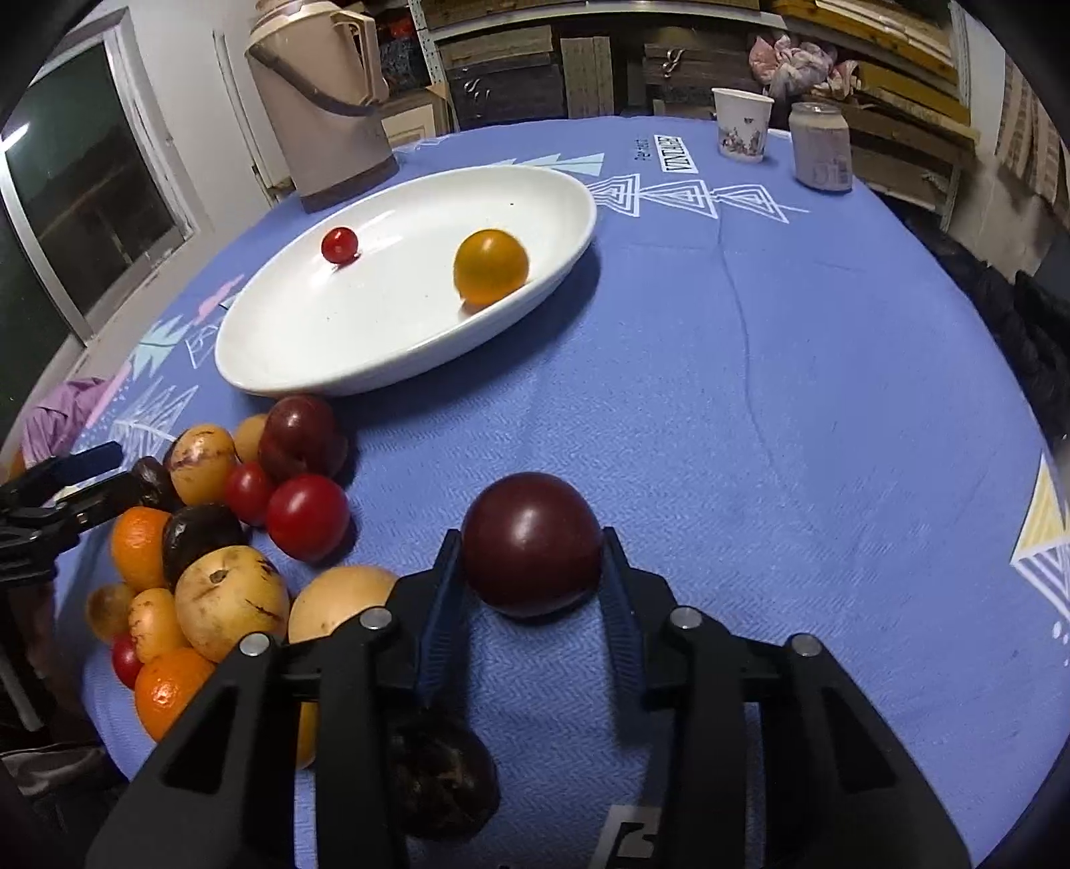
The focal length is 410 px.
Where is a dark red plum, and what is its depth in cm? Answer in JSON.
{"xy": [532, 542], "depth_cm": 10.0}
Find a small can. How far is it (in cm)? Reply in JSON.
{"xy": [821, 151], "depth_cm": 24.2}
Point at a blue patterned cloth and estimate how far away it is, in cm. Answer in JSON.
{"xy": [770, 402], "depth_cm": 14.9}
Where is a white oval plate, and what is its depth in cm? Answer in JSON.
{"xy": [375, 361], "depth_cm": 14.8}
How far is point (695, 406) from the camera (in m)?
0.15
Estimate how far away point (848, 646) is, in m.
0.09
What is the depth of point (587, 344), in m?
0.19
